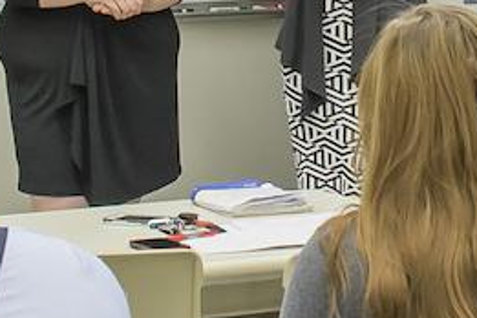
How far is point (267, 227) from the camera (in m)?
3.434
